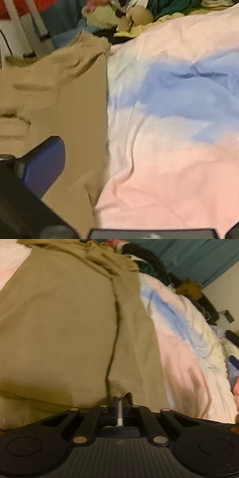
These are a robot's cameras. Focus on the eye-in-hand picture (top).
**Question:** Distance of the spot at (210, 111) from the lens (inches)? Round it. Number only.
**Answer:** 16

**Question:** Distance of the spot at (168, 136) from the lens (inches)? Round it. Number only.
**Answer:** 15

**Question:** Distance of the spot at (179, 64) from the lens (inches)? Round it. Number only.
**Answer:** 20

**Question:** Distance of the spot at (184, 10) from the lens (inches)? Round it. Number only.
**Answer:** 45

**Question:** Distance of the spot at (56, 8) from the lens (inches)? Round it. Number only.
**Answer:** 58

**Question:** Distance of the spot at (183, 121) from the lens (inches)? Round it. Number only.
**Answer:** 16

